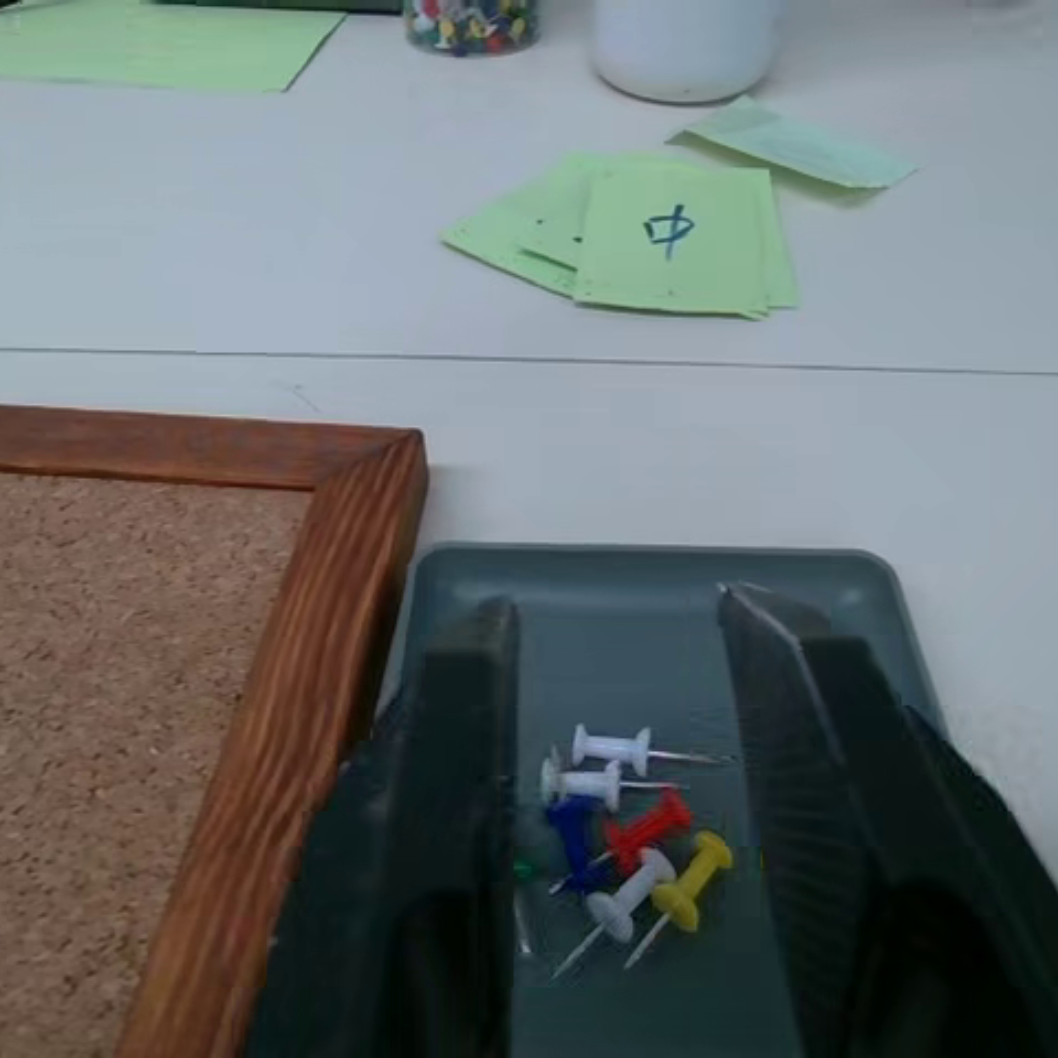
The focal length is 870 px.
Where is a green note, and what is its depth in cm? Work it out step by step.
Position in the image: (741, 126)
Endpoints: (710, 115), (904, 176)
Span in the image = √((904 − 710)² + (176 − 115)²) = 203 px
Actual span ≈ 7.3 cm
Depth = focal length × actual span / span in the image = 870 × 7.3 / 203 = 31.3 cm
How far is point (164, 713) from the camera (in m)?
0.140
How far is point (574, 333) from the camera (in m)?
0.236
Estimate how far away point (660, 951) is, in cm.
12.8
